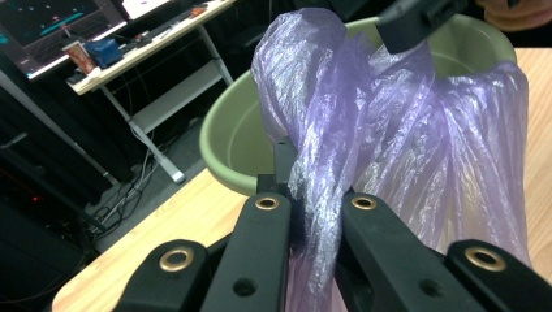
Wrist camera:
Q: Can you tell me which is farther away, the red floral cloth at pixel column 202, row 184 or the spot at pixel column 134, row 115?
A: not in frame
Q: Can you see the monitor? (yes/no)
A: yes
Q: Give a pixel on a bucket, and its distance along the optical axis in cm.
A: column 227, row 137, 25 cm
Q: From where the camera is, is the bag at pixel column 404, row 150 the more distant one compared to the spot at pixel column 133, row 61? (yes/no)
A: no
